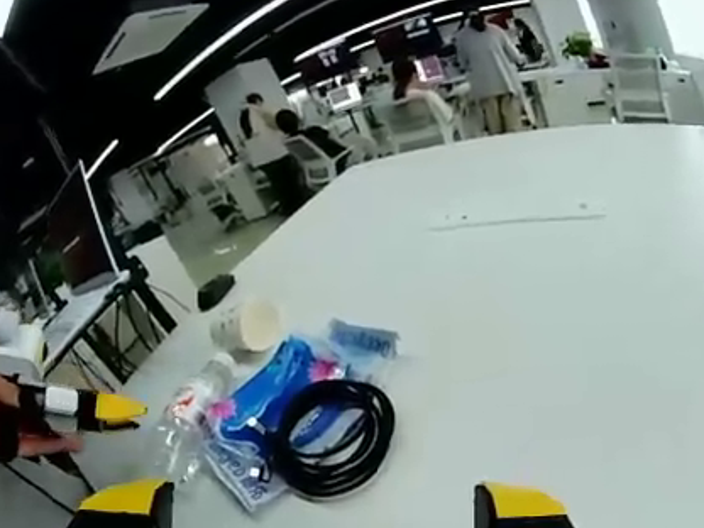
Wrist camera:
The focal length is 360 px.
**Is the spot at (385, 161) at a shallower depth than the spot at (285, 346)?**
no

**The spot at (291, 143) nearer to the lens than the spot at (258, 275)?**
no

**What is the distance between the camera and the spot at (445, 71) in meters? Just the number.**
2.99

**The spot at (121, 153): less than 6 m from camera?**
yes

